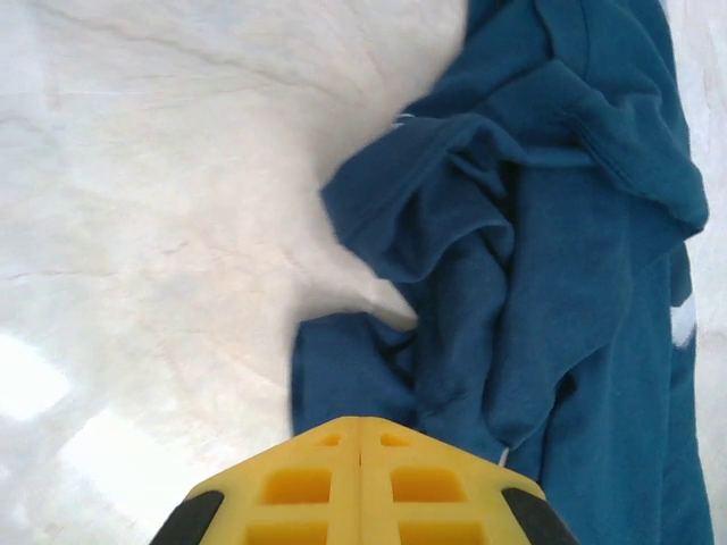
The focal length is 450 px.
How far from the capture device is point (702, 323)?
0.311 m

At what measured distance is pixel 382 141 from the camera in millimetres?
184

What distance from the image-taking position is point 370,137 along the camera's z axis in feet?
0.726

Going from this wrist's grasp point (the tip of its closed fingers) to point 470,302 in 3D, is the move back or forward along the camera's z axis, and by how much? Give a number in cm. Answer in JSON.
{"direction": "forward", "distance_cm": 10.3}

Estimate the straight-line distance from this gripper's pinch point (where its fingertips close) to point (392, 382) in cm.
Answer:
12.1

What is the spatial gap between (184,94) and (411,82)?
110 millimetres

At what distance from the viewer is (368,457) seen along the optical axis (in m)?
0.073

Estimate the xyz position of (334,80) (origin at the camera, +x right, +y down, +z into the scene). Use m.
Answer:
(-0.011, -0.093, 0.213)

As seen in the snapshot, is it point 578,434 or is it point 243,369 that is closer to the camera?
point 243,369

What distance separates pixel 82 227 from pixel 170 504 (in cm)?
13.2

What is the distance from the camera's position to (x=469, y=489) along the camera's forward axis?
6.4 cm

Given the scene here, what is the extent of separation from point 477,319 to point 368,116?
0.111 metres

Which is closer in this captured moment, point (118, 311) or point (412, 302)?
point (118, 311)

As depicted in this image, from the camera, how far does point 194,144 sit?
19.6 centimetres

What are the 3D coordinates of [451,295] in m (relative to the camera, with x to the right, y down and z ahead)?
(0.042, 0.010, 0.201)

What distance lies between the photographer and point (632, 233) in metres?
0.243

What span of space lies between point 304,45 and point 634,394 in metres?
0.262

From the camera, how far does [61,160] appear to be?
0.181 meters

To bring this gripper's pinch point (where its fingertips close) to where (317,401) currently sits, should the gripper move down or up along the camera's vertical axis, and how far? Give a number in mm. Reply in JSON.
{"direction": "down", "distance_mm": 24}

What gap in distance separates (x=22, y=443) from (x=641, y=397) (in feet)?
1.041

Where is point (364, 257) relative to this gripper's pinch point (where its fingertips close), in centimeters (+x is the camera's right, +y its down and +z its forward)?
(0.2, -4.2, 9.6)

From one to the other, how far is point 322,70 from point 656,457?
0.292 metres

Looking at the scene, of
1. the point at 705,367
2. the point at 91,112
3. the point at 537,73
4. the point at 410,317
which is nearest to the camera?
the point at 91,112

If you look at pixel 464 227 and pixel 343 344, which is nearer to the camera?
pixel 464 227

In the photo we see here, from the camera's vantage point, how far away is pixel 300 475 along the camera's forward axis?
0.071 m

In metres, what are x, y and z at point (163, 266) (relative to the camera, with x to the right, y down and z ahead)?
(-0.086, -0.003, 0.197)

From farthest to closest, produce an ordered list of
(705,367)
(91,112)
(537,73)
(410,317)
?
(705,367) > (410,317) > (537,73) > (91,112)
